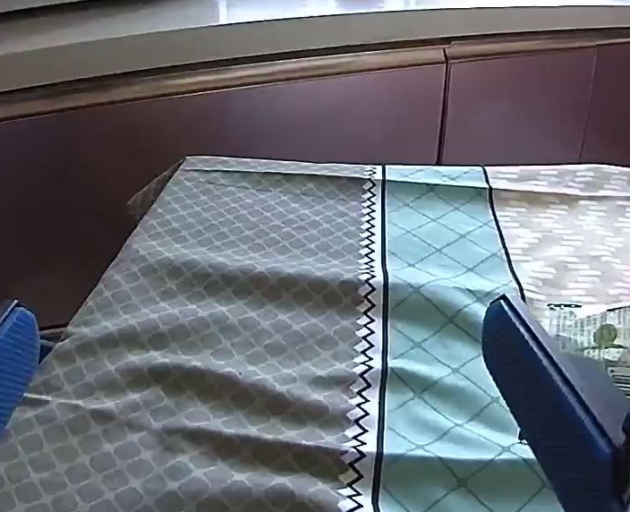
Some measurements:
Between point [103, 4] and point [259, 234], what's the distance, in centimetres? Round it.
Straight line: 51 centimetres.
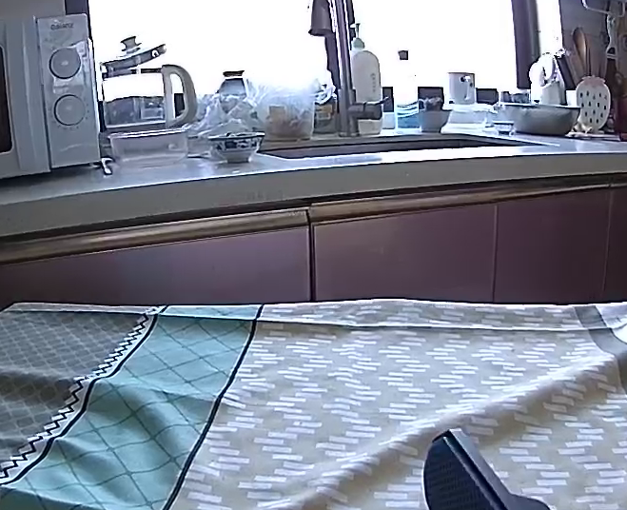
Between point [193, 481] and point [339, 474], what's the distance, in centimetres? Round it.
Straight line: 7 centimetres.
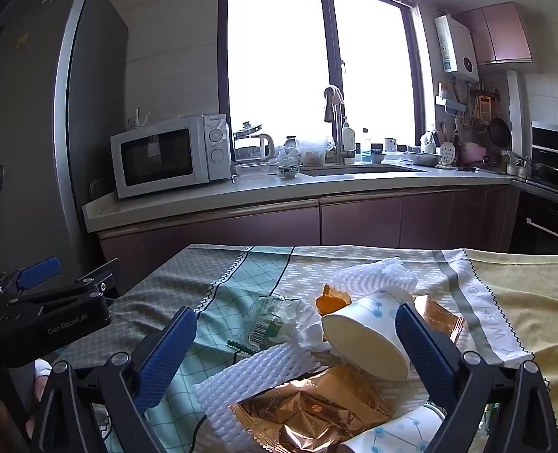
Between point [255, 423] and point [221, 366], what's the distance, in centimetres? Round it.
Straight line: 10 centimetres.
